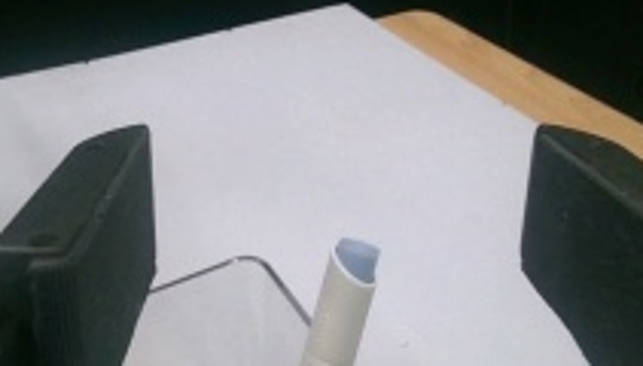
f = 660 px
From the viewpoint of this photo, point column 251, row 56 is 524 millimeters away.
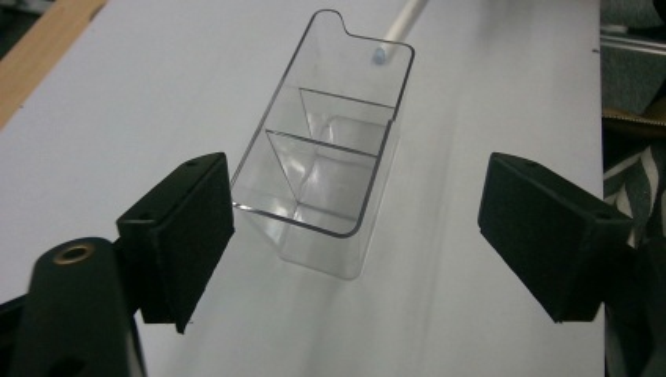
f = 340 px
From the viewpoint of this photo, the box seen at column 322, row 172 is 273 millimeters away.
